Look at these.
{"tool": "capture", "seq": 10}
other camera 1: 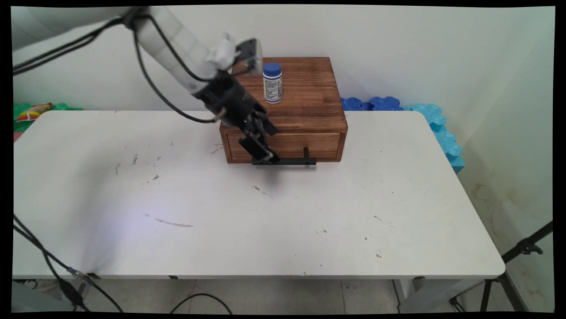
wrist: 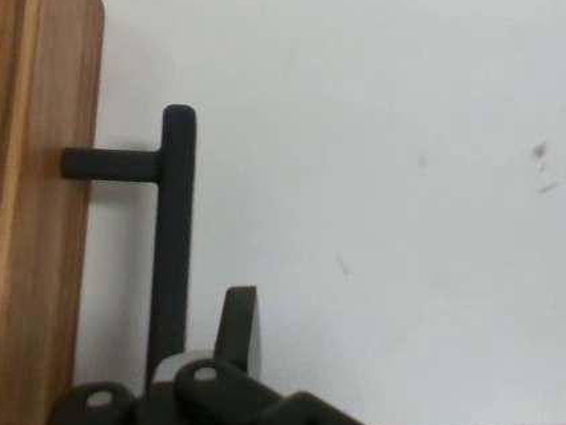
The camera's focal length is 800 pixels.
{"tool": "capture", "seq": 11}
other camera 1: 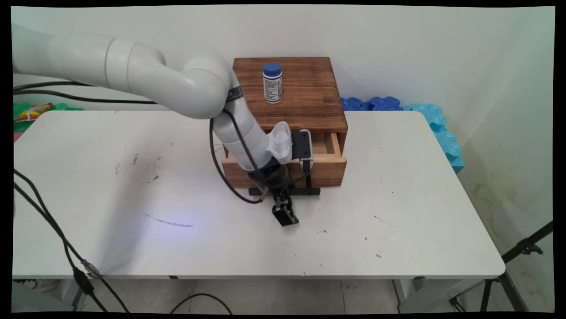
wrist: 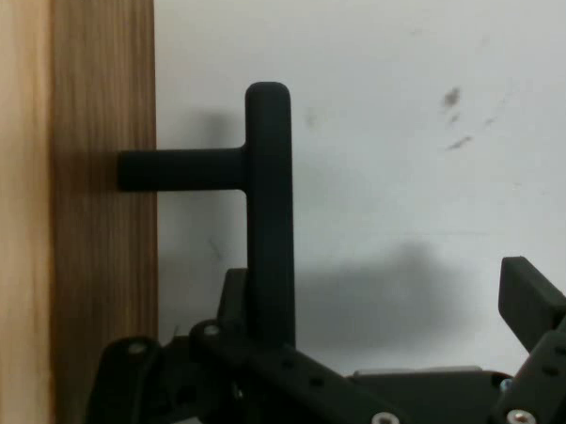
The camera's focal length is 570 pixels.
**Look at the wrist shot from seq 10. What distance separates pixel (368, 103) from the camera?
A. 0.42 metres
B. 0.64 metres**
A. 0.42 metres

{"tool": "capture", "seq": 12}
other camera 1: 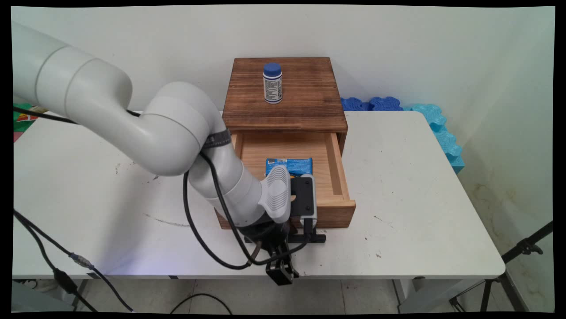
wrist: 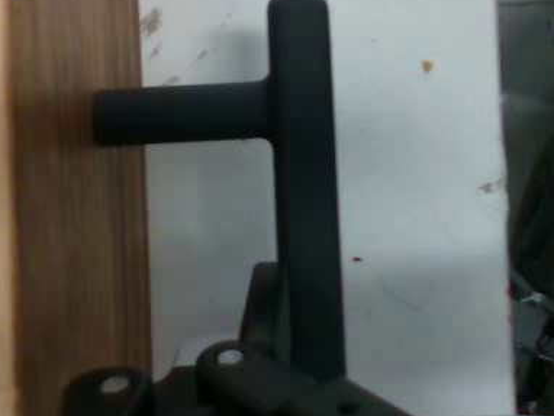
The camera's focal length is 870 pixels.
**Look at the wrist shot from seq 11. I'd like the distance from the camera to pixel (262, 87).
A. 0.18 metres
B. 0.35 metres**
A. 0.18 metres

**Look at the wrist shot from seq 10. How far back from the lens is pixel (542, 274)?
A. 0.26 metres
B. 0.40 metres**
B. 0.40 metres

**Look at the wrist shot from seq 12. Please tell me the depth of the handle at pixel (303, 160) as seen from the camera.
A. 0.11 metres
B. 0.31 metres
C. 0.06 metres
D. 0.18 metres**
D. 0.18 metres

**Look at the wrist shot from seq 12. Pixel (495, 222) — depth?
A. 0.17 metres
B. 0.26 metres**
B. 0.26 metres

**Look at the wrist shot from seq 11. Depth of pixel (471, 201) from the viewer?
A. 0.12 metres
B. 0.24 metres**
B. 0.24 metres

